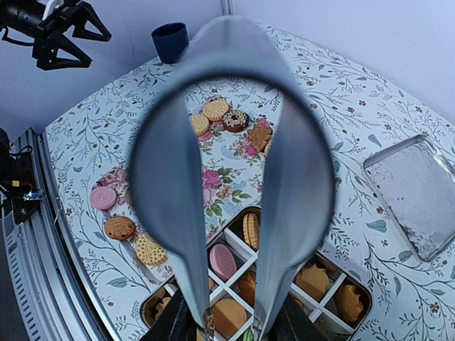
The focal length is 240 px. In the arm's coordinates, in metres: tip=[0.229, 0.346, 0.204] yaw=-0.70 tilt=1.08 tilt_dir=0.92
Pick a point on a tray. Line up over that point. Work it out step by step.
Tray: at (323, 312)
Where the gripper would land: (246, 310)
Error right in the image ≈ 0.075 m
Error up in the image ≈ -0.010 m
Image right, in the arm's axes = (cos(yaw), sin(yaw)) = (cos(-0.70), sin(-0.70)) = (0.765, -0.644)
Image up, in the arm's axes = (-sin(yaw), cos(yaw)) = (0.644, 0.765)
Move = error right * image right + error up * image up = 0.075 * (0.765, -0.644) + (-0.010) * (0.644, 0.765) = (0.051, -0.056) m
Target = tip + move = (0.229, 0.346) + (0.051, -0.056) = (0.280, 0.290) m
Length of the move = sqrt(0.051^2 + (-0.056)^2) = 0.076 m
Lined up to begin with (within 0.02 m)? 0.076 >= 0.02, so no
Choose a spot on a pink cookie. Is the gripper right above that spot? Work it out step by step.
Pink cookie: at (223, 264)
Where the gripper would land: (246, 310)
Error right in the image ≈ -0.022 m
Error up in the image ≈ 0.051 m
Image right, in the arm's axes = (cos(yaw), sin(yaw)) = (cos(-0.70), sin(-0.70)) = (0.765, -0.644)
Image up, in the arm's axes = (-sin(yaw), cos(yaw)) = (0.644, 0.765)
Move = error right * image right + error up * image up = -0.022 * (0.765, -0.644) + 0.051 * (0.644, 0.765) = (0.016, 0.053) m
Target = tip + move = (0.229, 0.346) + (0.016, 0.053) = (0.245, 0.399) m
Length of the move = sqrt(0.016^2 + 0.053^2) = 0.055 m
Lined up (within 0.02 m)? 0.055 >= 0.02, so no
